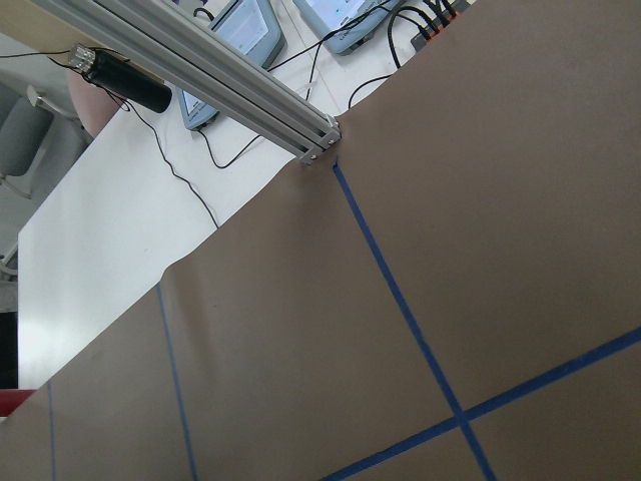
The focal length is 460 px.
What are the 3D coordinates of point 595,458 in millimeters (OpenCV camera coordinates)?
(225, 180, 378)

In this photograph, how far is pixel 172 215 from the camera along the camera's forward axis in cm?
102.3

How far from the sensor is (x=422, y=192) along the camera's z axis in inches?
21.00

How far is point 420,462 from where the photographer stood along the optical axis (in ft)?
1.522

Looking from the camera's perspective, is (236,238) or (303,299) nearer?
(303,299)

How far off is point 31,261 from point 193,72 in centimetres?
125.6

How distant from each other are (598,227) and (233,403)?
49.2 cm

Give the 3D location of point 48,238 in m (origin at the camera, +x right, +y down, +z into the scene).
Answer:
(-0.824, 0.000, 1.395)

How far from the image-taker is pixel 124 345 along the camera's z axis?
0.834m

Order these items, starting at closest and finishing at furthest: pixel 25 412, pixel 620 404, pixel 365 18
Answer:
pixel 620 404 < pixel 365 18 < pixel 25 412

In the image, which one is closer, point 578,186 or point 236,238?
point 578,186

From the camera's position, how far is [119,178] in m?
1.210

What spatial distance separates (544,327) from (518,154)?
0.575 feet

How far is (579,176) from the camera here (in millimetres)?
435

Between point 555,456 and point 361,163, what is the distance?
37.8 centimetres

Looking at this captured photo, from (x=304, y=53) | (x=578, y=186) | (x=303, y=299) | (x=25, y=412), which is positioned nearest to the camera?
(x=578, y=186)

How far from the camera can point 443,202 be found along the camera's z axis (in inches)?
20.26

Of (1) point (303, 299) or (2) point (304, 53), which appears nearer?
(1) point (303, 299)

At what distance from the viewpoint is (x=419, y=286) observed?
1.672 feet

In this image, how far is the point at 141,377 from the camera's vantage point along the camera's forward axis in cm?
78.1

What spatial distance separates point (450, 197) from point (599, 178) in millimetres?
143

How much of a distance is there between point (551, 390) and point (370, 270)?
22.6 cm

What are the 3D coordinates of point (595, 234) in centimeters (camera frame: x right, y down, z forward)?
(24.6, -0.4, 41.6)
